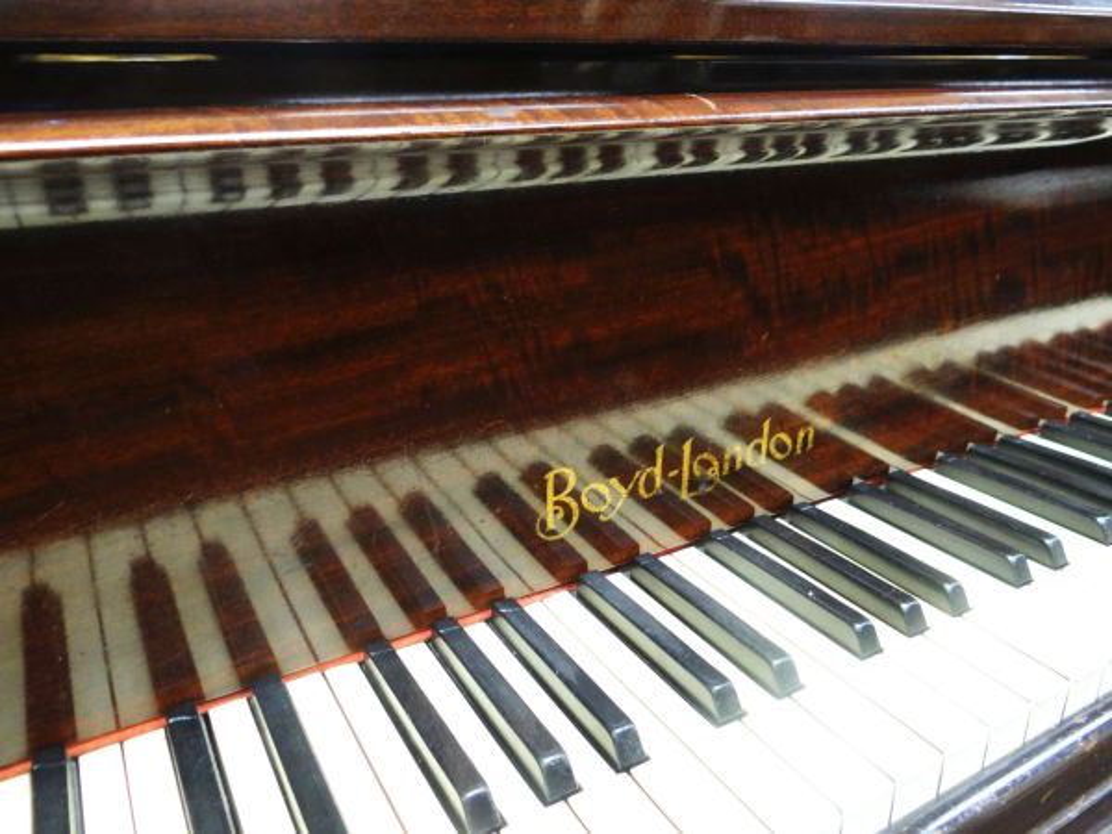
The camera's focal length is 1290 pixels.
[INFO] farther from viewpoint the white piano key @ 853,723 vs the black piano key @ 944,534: the black piano key
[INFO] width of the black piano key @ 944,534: 12 millimetres
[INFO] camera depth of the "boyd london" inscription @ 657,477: 475 millimetres
